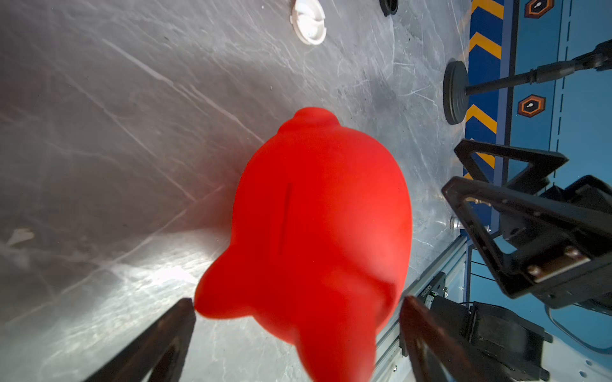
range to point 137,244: 12 centimetres
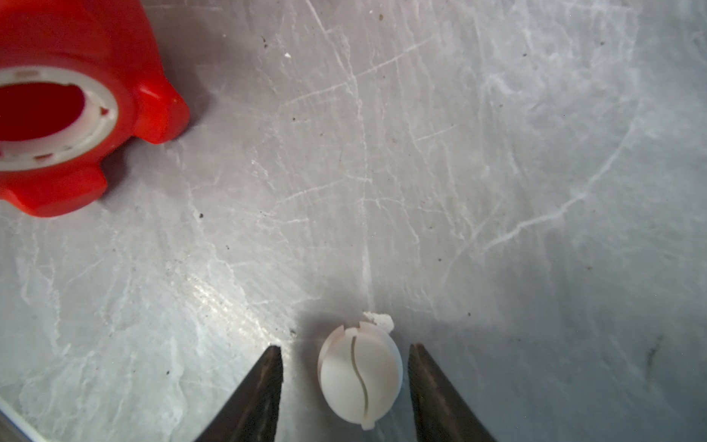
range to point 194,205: 12 centimetres
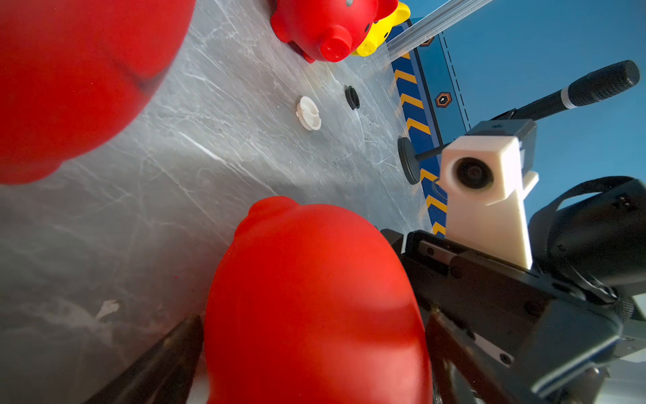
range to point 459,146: 13 centimetres
